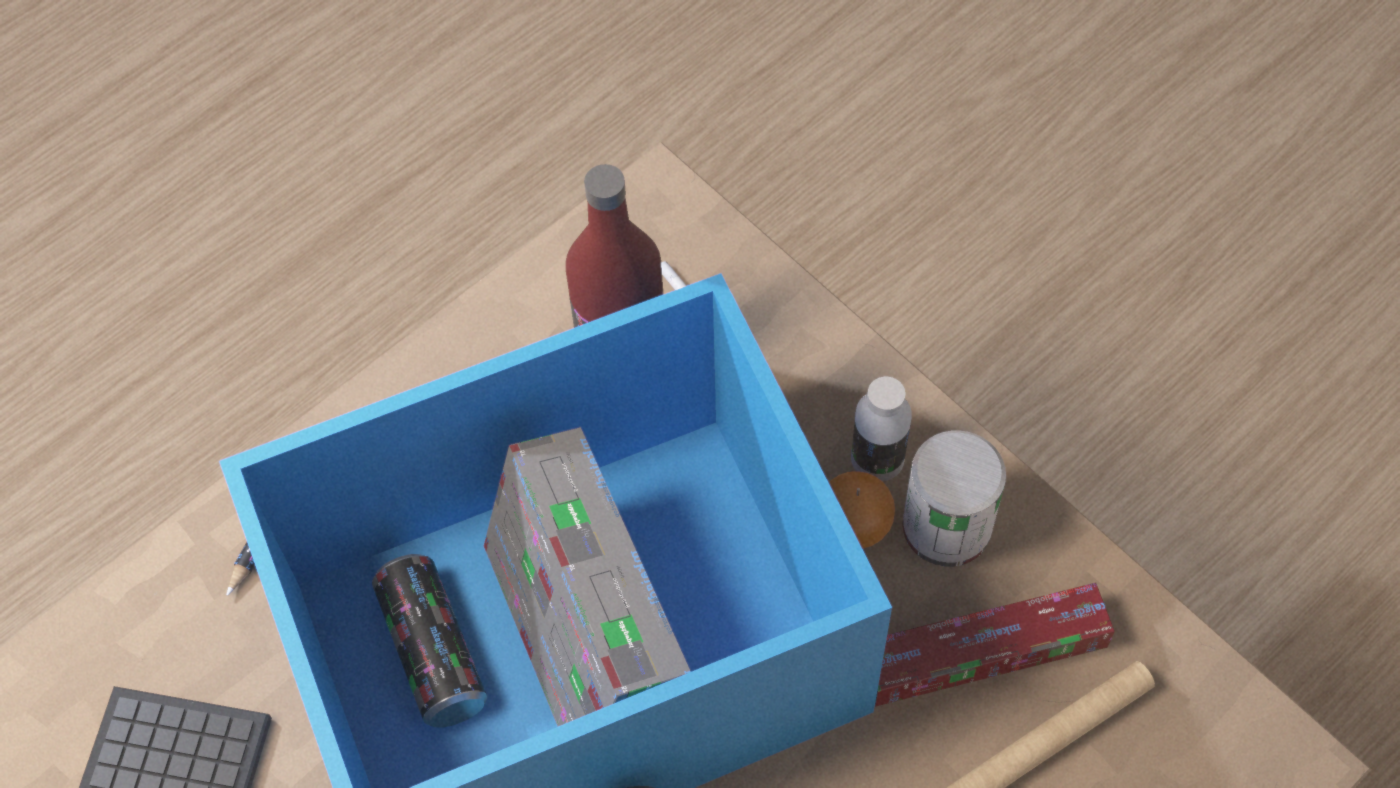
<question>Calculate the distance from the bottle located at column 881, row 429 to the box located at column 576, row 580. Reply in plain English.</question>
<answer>Roughly 0.30 m in a straight line.</answer>
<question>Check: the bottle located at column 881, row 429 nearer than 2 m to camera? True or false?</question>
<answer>True.</answer>
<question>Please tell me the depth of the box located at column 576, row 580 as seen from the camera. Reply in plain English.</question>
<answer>Approximately 1.45 m.</answer>
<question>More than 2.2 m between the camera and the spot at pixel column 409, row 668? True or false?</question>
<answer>False.</answer>
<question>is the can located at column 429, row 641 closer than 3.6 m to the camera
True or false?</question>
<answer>True.</answer>
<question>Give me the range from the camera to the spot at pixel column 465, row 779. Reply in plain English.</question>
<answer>I'd say 1.33 m.</answer>
